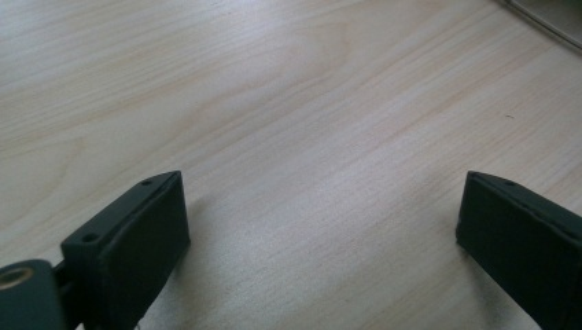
Distance of the point at (310, 252) from camera < 51 millimetres? Answer: no
Please estimate how far the point at (146, 270) lies from the point at (396, 312). (in mm) Answer: 69 millimetres
How far from the camera would you say the point at (146, 270) is, in mm? Answer: 66 millimetres
When you look at this photo, can you tell me which of the two, the point at (74, 51) or the point at (396, 312), is positioned farther away from the camera that took it? Answer: the point at (74, 51)
Is the gap between the camera and the point at (556, 92) smaller than 300 millimetres? Answer: yes
Can you measure the point at (556, 92) to the point at (310, 252), in mm? Answer: 125 millimetres
